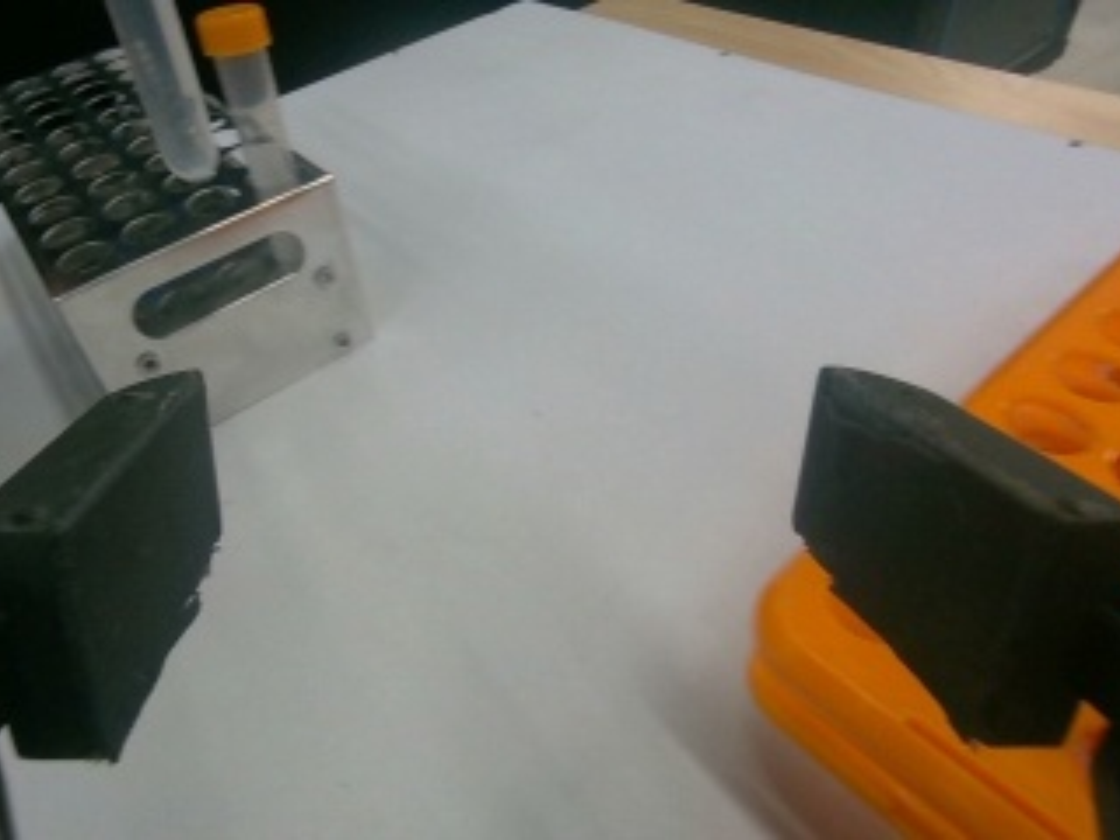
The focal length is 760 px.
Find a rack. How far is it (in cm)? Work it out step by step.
Position in the image: (222, 292)
Endpoints: (40, 277), (330, 175)
Apparent span = sqrt((330 - 40)**2 + (277 - 175)**2) = 307 px
Actual span ~ 10.2 cm
Distance from the camera = focal length * actual span / apparent span = 760 * 10.2 / 307 = 25.3 cm
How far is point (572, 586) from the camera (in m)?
0.220
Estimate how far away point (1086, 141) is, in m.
0.374
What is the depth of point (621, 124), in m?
0.421
